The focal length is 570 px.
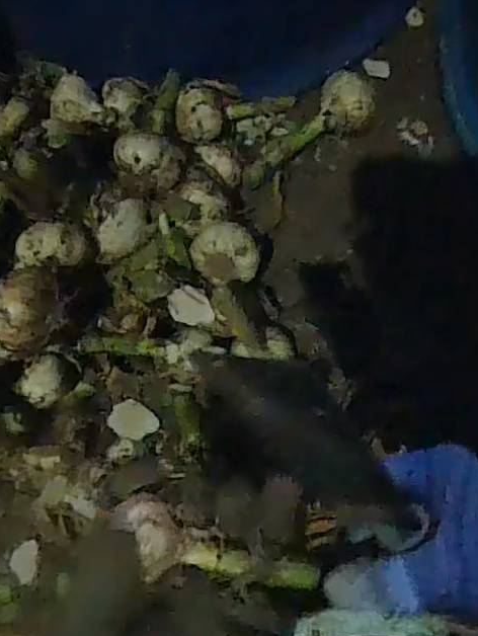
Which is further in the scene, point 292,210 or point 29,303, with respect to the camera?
point 292,210

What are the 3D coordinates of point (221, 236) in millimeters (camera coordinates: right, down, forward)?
(-14, -66, 460)

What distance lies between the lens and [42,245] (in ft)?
1.322

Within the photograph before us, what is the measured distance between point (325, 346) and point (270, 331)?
5.7 centimetres

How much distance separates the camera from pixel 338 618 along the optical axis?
15.30 inches

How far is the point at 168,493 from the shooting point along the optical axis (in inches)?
20.21

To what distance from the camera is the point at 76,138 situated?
1.543ft

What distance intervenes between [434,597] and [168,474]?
0.310 meters

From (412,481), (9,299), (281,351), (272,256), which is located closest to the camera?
(412,481)

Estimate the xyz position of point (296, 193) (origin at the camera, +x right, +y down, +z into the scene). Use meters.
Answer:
(0.055, -0.119, 0.543)

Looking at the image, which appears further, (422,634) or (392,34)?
(392,34)

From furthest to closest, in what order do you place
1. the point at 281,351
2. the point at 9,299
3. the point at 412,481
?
the point at 281,351
the point at 9,299
the point at 412,481

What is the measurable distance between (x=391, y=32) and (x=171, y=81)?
241 mm

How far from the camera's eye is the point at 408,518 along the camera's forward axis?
10.17 inches

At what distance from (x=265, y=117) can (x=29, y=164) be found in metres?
0.259

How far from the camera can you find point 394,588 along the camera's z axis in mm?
247

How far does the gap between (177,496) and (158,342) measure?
0.139 m

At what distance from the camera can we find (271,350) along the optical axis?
1.616 feet

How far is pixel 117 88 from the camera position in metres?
0.498

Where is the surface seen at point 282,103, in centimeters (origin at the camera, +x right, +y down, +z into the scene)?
(4.1, -20.4, 53.8)

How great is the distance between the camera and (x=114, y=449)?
52.1 cm

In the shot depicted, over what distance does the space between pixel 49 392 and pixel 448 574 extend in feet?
1.134

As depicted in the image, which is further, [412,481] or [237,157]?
[237,157]
